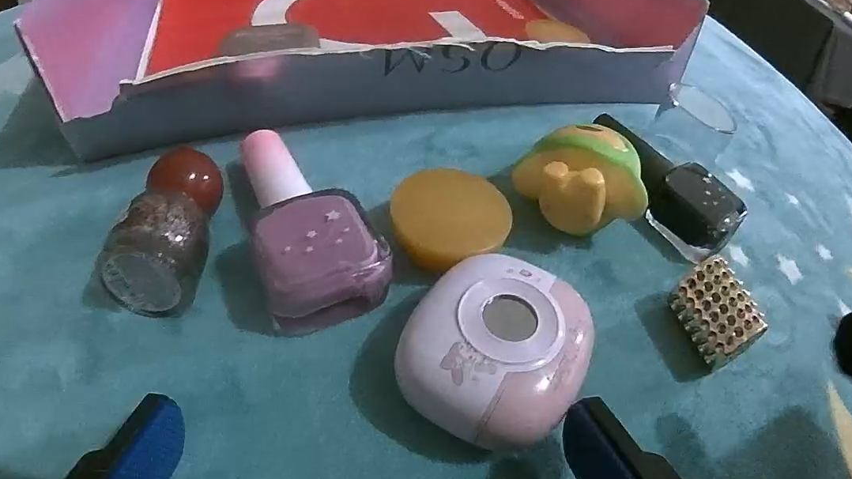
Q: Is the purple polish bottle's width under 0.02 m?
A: no
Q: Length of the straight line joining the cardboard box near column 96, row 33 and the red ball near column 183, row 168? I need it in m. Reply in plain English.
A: Going straight from the cardboard box near column 96, row 33 to the red ball near column 183, row 168 covers 0.122 m.
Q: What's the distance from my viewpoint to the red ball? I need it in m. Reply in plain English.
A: In this image, the depth of the red ball is roughly 0.145 m.
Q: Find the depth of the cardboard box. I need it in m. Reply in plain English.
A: The depth of the cardboard box is 0.192 m.
